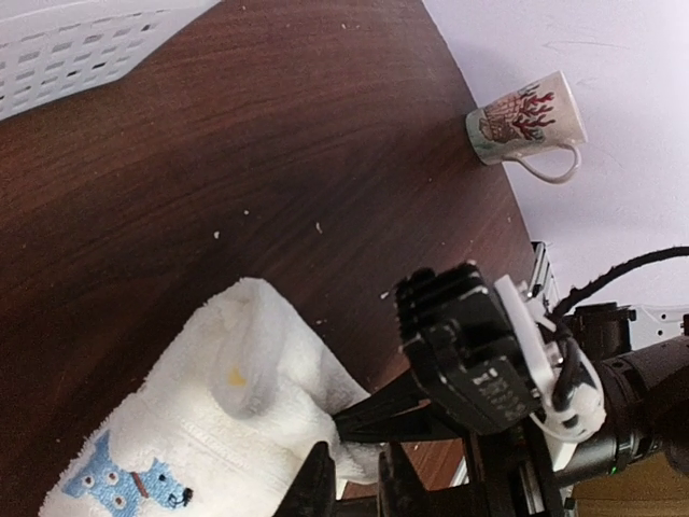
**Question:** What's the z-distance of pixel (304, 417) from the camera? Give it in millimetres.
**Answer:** 142

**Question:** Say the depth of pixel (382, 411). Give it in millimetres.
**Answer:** 162

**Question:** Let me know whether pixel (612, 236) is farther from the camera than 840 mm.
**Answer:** no

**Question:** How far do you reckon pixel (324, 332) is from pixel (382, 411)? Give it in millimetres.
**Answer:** 61

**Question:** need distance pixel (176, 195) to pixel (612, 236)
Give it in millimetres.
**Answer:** 641

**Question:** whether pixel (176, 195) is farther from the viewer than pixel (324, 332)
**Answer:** no

